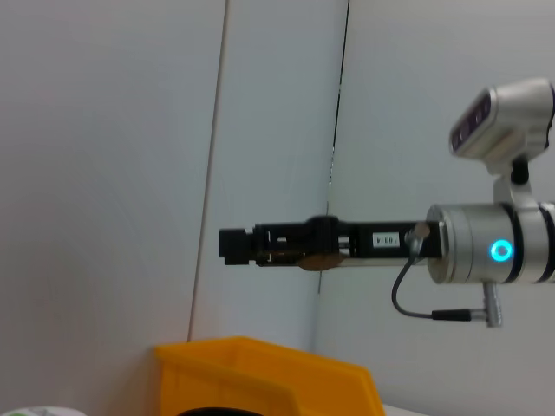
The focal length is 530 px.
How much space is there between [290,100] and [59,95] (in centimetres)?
42.3

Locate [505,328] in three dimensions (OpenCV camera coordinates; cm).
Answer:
(36.1, 18.4, 82.5)

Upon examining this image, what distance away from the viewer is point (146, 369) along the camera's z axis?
0.56 meters

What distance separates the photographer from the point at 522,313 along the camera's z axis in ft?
2.67

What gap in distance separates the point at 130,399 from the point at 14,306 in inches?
6.84

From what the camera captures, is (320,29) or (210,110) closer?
(210,110)

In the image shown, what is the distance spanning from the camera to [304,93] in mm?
850

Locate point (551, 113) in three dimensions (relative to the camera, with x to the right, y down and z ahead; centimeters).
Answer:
(18.9, -6.6, 36.0)

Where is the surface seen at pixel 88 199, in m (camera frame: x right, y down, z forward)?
(-0.166, -0.010, 0.482)

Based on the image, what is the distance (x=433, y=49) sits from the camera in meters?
0.91

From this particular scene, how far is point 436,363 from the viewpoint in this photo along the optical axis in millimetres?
873

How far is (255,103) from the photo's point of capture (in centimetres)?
71.3

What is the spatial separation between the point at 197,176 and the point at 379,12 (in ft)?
1.83

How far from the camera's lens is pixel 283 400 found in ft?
1.52

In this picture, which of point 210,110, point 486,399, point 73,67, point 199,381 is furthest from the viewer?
point 486,399

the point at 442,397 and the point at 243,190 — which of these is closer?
the point at 243,190

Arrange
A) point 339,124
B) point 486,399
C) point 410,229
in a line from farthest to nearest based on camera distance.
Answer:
1. point 339,124
2. point 486,399
3. point 410,229

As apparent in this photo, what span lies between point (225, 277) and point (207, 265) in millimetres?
49

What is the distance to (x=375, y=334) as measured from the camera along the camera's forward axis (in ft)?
3.04

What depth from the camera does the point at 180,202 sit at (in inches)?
23.13

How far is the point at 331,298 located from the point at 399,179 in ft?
0.81

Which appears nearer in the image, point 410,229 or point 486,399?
point 410,229

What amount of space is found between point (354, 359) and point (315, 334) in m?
0.08
